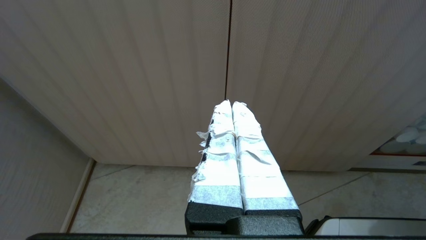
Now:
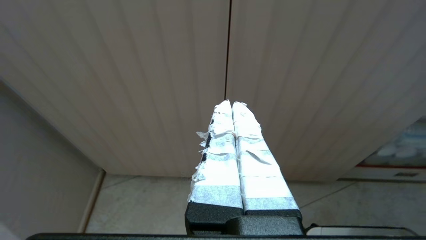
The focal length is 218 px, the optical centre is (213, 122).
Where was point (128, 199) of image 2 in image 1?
[120, 191]
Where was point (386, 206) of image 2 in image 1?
[403, 198]
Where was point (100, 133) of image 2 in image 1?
[84, 112]
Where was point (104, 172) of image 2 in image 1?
[94, 161]
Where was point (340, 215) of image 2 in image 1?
[353, 208]
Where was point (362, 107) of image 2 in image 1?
[392, 74]
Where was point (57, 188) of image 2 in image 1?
[37, 177]
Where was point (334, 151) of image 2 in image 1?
[352, 133]
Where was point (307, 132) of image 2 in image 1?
[322, 109]
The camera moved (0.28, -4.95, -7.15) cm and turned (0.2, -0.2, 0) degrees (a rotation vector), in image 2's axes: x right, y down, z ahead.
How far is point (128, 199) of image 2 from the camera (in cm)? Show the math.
Same point in image 1: (120, 191)
Lens distortion: small
Without the rotation = (120, 191) rotated by (-0.2, 0.2, 0) degrees = (121, 192)
Parallax in x = 121 - 128 = -7 px, too small to triangulate
Depth: about 79.7 cm
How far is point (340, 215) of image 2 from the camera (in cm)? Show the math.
Same point in image 1: (353, 208)
Lens distortion: small
Without the rotation = (353, 208) rotated by (-0.2, 0.2, 0) degrees = (354, 209)
Parallax in x = 354 - 340 = 14 px
Pixels from centre = 354 - 213 = 141 px
Depth = (focal length * move right - pixels from centre * move ahead) / parallax = (218 * 0.28 - 141 * (-7.15)) / 14 = (61.04 - (-1008.15)) / 14 = 1069.19 / 14 = 76.4 cm
